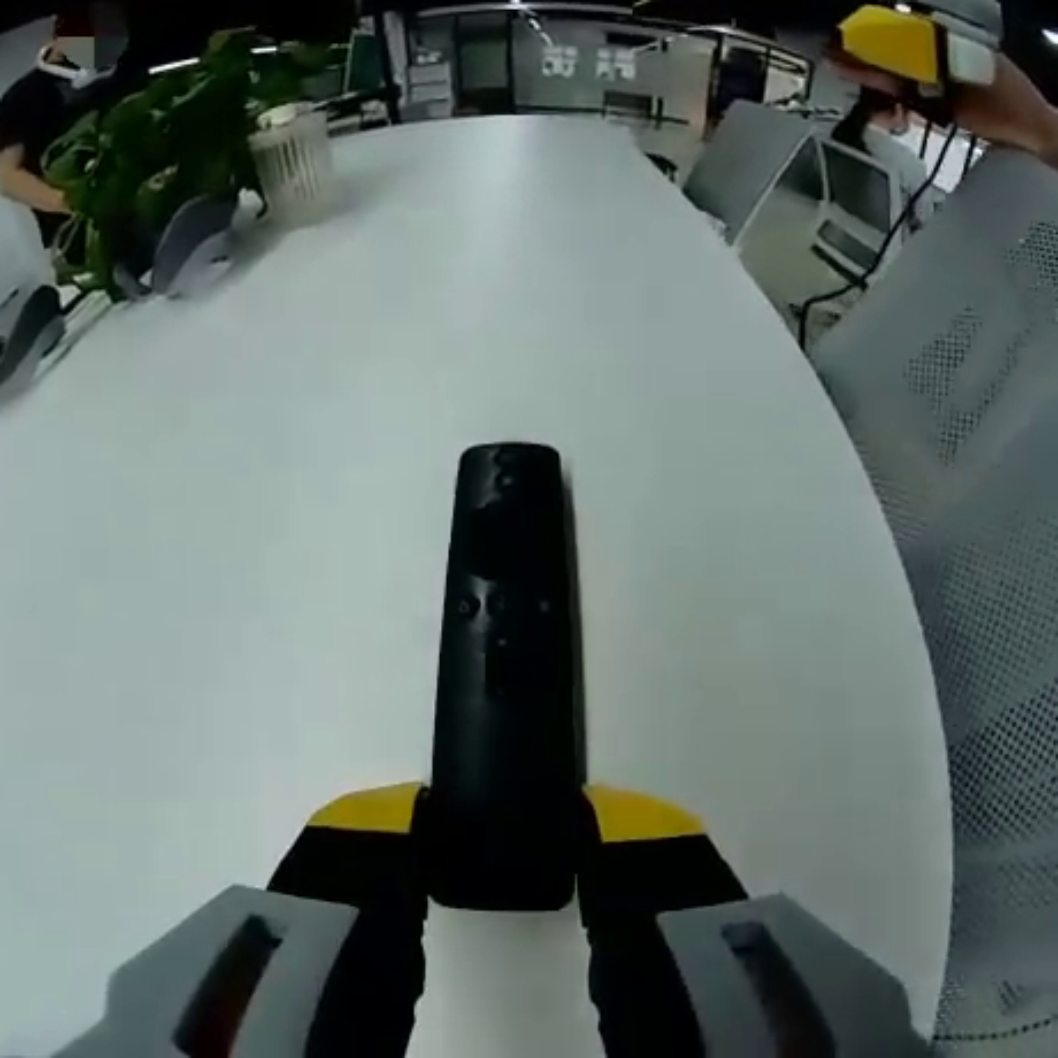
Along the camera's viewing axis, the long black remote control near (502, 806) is 11 cm out.
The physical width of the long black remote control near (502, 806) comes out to 4 cm.
